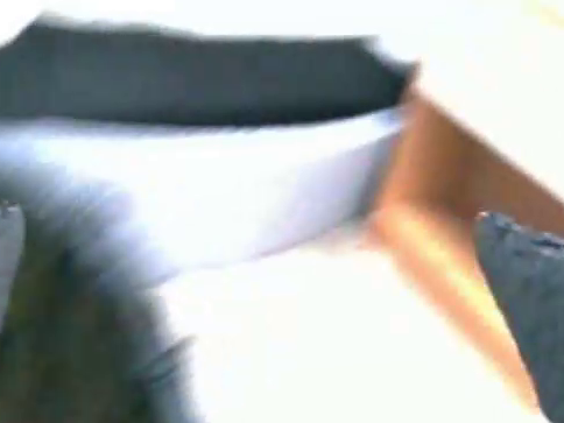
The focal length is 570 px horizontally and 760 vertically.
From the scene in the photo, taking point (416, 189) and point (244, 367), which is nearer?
point (244, 367)

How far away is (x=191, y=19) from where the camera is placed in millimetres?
768

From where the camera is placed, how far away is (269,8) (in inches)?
33.11

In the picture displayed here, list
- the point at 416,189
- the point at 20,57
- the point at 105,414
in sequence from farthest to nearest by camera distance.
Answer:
the point at 416,189 > the point at 20,57 > the point at 105,414

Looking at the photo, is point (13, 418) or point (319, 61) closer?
point (13, 418)

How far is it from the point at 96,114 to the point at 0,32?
0.613 feet

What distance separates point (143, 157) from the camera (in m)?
0.805

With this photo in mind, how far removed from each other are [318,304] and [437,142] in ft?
1.265

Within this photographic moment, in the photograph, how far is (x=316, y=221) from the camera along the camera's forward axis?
111.0 cm

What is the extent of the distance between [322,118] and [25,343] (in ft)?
2.623

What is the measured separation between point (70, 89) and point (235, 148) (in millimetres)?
279

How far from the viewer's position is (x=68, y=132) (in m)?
0.751

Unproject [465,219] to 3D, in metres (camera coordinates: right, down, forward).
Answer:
(0.380, 0.015, 1.257)

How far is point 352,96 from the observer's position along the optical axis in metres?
1.080

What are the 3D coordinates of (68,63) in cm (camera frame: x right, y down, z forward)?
(-27.9, -14.5, 70.9)

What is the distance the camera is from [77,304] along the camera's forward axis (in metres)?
0.293

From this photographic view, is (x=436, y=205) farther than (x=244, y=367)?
Yes

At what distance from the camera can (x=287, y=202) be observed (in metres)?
1.025

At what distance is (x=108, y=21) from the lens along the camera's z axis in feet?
2.285

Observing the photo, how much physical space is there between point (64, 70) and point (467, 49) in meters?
0.661

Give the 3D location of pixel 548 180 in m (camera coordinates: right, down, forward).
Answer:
(0.400, -0.035, 0.926)

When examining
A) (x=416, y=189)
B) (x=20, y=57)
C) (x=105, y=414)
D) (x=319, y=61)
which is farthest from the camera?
(x=416, y=189)

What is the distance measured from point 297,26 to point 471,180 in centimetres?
58.6
